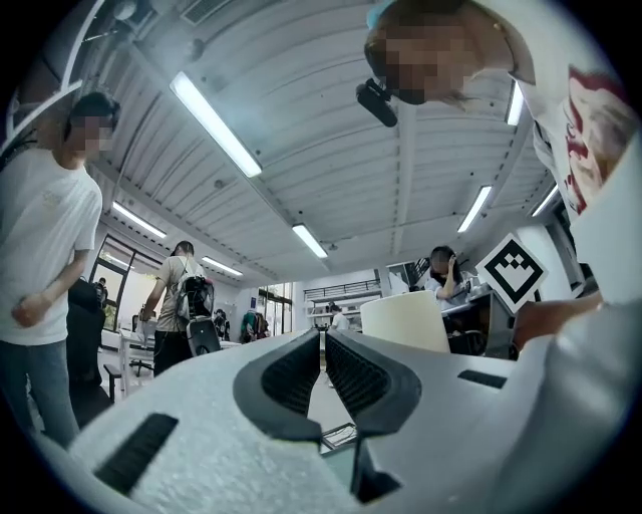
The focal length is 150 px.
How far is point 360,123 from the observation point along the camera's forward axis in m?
1.350

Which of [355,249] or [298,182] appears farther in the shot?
[355,249]

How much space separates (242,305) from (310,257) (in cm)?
359.9

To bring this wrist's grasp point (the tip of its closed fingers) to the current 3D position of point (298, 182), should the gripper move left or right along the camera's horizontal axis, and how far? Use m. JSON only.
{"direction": "left", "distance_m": 0.343}

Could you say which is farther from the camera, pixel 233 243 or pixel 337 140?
pixel 233 243

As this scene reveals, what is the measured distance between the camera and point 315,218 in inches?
107.91

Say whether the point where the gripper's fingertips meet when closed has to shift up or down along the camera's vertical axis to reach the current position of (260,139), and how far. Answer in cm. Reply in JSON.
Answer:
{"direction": "up", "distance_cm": 139.2}

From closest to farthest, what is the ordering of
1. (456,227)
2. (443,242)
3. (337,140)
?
(337,140) → (456,227) → (443,242)

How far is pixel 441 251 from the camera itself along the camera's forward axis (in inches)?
45.42

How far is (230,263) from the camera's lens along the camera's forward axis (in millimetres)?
3930

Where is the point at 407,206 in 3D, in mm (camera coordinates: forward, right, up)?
(2262, 1430, 820)

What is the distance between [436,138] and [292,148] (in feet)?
6.183

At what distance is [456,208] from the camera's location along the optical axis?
255.7 cm

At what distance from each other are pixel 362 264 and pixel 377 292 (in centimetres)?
93.4

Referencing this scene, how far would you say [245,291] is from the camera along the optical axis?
5626mm

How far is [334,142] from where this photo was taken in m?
1.539

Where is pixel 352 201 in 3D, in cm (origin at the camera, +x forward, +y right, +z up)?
(242.3, 51.3, 90.7)

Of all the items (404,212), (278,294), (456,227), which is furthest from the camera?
(278,294)

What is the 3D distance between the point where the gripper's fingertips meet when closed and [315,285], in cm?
536.3

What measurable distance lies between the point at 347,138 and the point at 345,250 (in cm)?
272.0

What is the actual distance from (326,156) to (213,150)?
1.433m

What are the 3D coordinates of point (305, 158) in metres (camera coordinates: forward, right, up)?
(1.706, -0.206, 1.225)

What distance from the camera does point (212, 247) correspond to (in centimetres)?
302.3

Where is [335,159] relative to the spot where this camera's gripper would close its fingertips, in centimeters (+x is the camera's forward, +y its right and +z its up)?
(163.3, 16.7, 128.7)

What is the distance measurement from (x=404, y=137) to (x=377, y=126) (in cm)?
32.9

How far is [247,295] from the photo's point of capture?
5672 mm

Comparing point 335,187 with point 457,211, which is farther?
point 457,211
